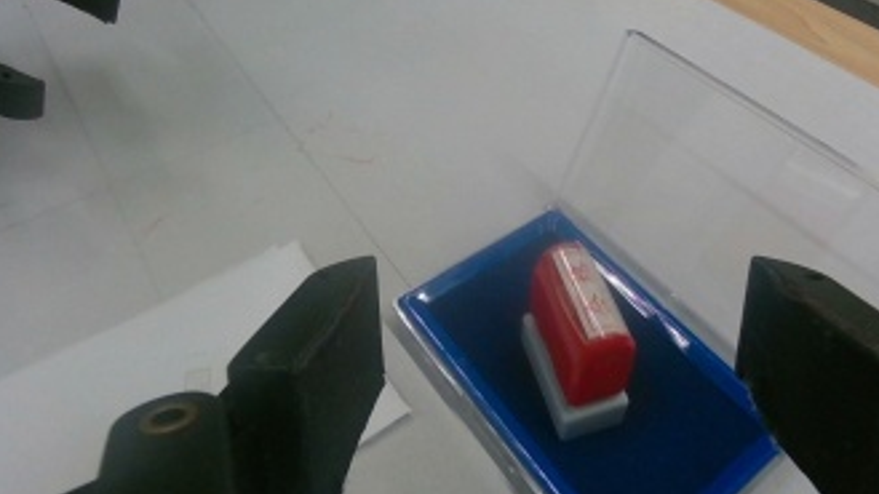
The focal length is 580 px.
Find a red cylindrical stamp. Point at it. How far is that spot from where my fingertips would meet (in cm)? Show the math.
Where the fingertips would meet: pixel (554, 308), depth ≈ 11.2 cm
Red cylindrical stamp: pixel (591, 345), depth ≈ 16.1 cm
Ahead = object depth - fingertip depth = 16.1 - 11.2 = 4.9 cm
Right of the fingertips ≈ 1.4 cm
Down from the fingertips ≈ 1.4 cm
Straight-line distance = √(ahead² + right² + down²) = √(4.9² + 1.4² + 1.4²) = 5.3 cm
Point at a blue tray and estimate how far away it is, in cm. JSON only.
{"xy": [637, 481], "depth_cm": 18.9}
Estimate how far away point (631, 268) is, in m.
0.260
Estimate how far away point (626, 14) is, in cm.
39.3
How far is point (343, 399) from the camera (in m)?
0.083
